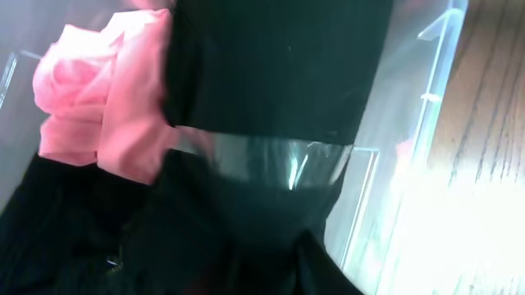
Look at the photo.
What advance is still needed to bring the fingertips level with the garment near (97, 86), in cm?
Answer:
13
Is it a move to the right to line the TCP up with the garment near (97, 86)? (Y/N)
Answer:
N
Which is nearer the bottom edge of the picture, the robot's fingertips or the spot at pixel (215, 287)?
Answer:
the spot at pixel (215, 287)
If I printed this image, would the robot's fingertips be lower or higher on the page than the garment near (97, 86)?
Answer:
lower
